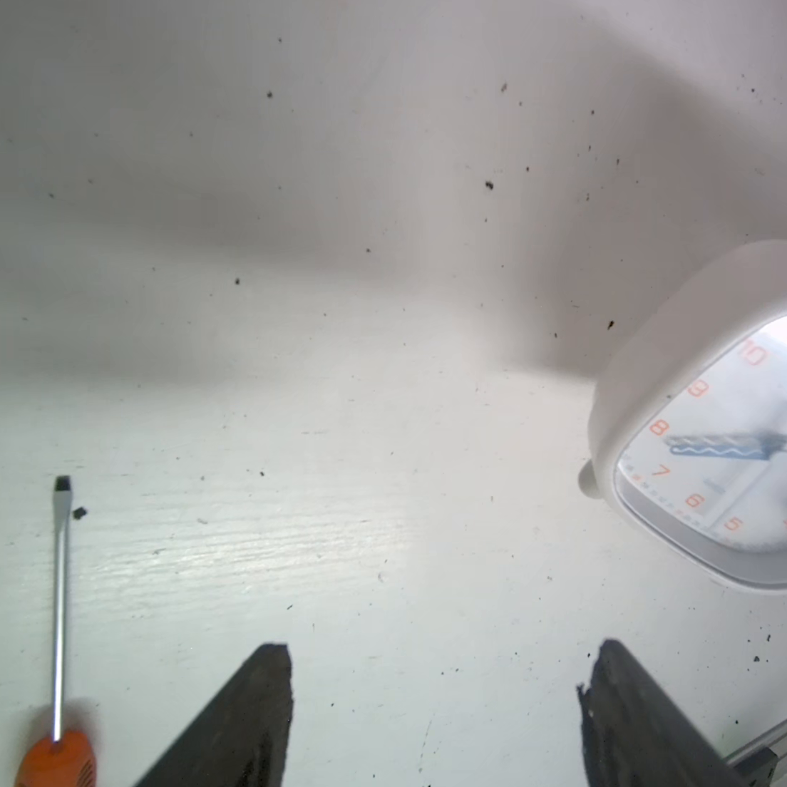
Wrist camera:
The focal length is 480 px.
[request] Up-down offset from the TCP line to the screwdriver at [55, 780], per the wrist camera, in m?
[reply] Down by 0.062 meters.
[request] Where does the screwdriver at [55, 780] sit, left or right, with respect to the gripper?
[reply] Left.
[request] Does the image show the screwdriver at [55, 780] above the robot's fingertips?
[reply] No.
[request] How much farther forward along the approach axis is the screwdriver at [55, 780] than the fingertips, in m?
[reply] 0.011 meters.
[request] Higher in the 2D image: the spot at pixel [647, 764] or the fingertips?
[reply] The fingertips.
